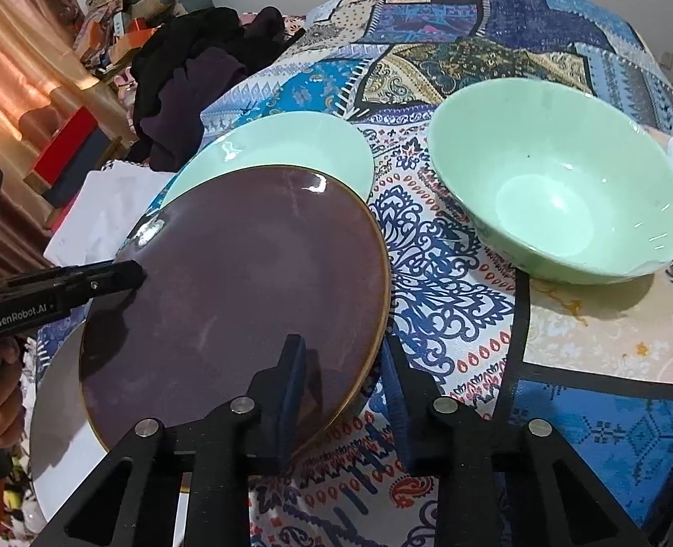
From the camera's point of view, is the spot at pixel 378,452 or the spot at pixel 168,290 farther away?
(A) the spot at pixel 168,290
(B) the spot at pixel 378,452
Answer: (A) the spot at pixel 168,290
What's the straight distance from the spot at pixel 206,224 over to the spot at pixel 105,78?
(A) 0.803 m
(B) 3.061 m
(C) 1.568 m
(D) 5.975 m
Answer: (C) 1.568 m
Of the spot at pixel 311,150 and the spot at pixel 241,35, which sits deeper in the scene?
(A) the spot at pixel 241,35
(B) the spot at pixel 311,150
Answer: (A) the spot at pixel 241,35
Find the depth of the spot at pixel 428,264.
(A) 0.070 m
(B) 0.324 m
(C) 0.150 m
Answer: (C) 0.150 m
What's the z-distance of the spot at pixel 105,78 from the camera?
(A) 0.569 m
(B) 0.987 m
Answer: (B) 0.987 m
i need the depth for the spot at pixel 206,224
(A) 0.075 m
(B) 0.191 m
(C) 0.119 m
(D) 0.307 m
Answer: (B) 0.191 m
